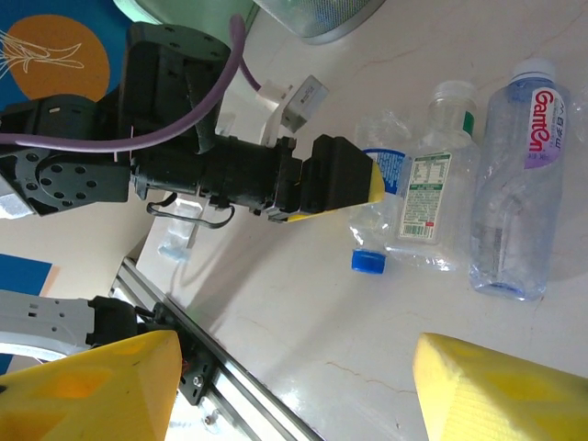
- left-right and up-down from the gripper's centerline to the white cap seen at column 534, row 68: Right 18.1 centimeters; up 5.3 centimeters.
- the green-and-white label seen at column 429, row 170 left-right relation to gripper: Right.
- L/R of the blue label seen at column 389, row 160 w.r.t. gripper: Right.
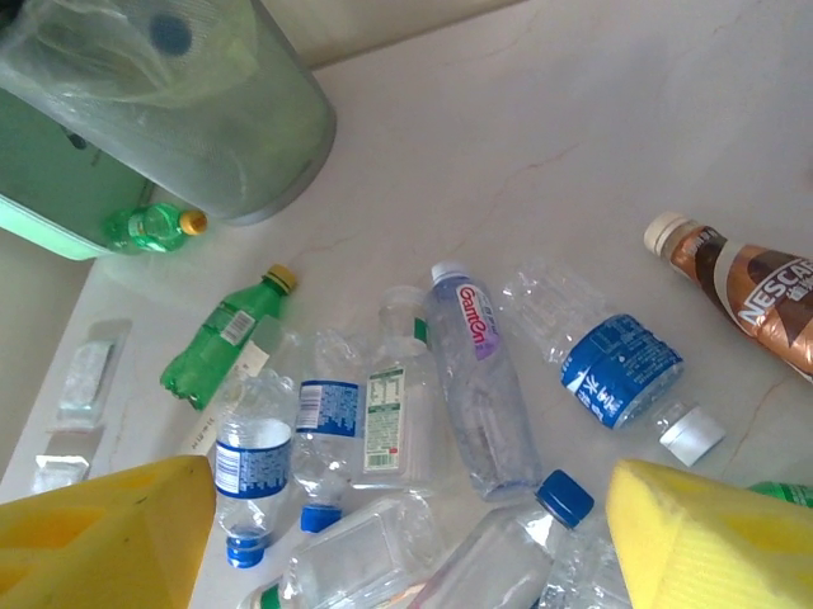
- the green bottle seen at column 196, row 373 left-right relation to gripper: Left.
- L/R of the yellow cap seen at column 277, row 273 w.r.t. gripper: Left.
